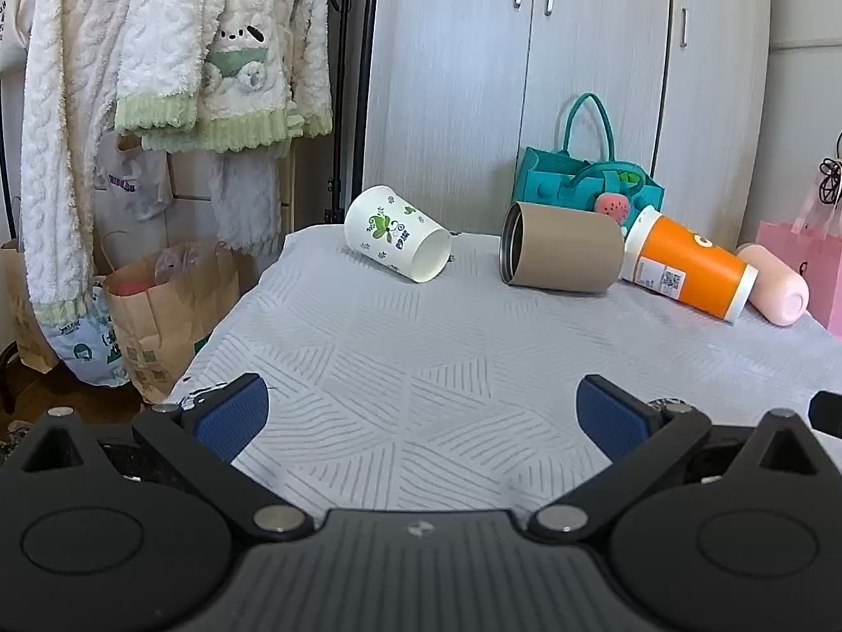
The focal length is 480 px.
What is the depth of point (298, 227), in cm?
127.4
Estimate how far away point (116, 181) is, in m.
1.075
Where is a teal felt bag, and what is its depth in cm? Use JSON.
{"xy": [560, 180], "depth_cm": 87.2}
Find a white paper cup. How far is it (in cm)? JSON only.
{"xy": [384, 227], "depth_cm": 41.8}
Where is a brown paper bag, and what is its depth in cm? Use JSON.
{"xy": [36, 352], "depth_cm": 97.6}
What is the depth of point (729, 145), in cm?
106.3
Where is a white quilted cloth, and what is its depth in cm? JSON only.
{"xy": [438, 393], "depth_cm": 27.8}
